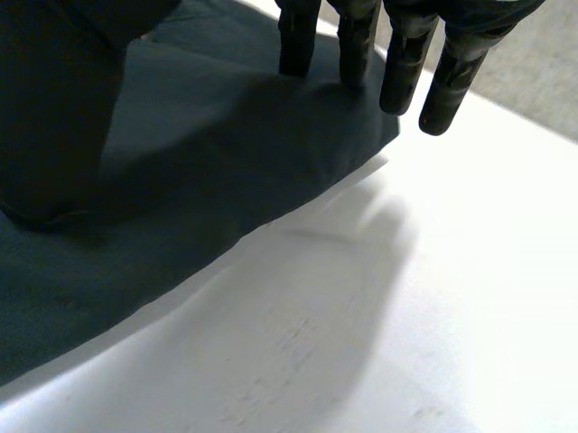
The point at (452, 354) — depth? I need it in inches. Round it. Somewhere near 6 inches.
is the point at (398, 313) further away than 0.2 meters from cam no
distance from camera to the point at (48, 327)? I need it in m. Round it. About 0.09 meters from the camera.
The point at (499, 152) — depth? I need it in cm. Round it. Depth: 35 centimeters.
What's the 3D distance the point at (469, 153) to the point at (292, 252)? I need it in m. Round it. I'd say 0.24 meters.
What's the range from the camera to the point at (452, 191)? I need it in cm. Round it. I'd estimate 25 centimeters.
